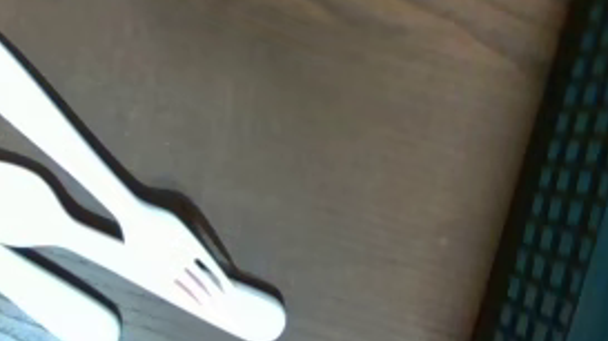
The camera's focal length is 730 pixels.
Q: Range to the surface at <439, 201>, in millimeters? Reply in plain English.
A: About 344mm from the camera.
Q: depth from camera for the surface at <165, 1>
(Unit: millimeters) Reply in plain English.
A: I'd say 311mm.
Q: I'd like the distance from the camera to the surface at <526, 239>. (Unit: millimeters) Reply in plain English.
A: Roughly 328mm.
Q: What's the distance to the surface at <181, 63> from the camera position, in millimeters? Reply in plain English.
A: The depth is 314mm.
Q: How far is the surface at <172, 281> from me, looking through this camera, in millimeters? Reply in plain English.
A: Looks like 305mm.
Q: How far does the camera sit from the surface at <499, 7>, in millimeters? Reply in plain English.
A: About 345mm.
